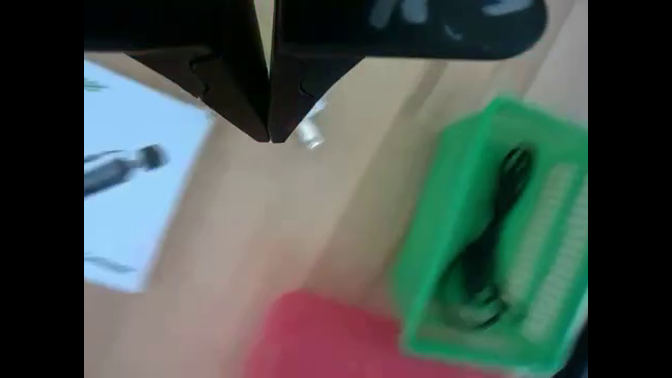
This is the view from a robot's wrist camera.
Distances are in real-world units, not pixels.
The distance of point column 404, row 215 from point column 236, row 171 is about 120 millimetres.
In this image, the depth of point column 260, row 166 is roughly 216 millimetres.
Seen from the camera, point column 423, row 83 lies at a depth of 229 millimetres.
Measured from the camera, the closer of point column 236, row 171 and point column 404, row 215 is point column 236, row 171.
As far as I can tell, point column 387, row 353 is 194 millimetres from the camera.
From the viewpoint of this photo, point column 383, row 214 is 242 millimetres away.
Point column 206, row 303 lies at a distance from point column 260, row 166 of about 102 millimetres.
